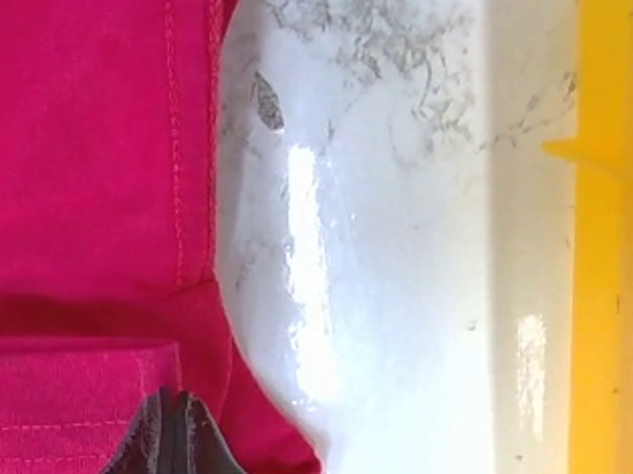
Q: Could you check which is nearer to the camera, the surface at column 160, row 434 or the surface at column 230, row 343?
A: The surface at column 160, row 434
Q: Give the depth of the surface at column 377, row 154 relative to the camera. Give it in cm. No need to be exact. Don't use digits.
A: Eighteen centimetres
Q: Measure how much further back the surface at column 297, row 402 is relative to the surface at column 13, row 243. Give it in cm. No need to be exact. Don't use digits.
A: Three centimetres
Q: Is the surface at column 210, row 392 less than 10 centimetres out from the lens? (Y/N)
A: N
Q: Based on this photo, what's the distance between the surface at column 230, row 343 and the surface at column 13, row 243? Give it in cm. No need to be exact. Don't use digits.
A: Six centimetres
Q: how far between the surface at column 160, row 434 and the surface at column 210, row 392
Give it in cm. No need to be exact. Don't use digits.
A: Six centimetres
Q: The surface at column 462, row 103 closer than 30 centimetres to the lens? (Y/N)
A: Y
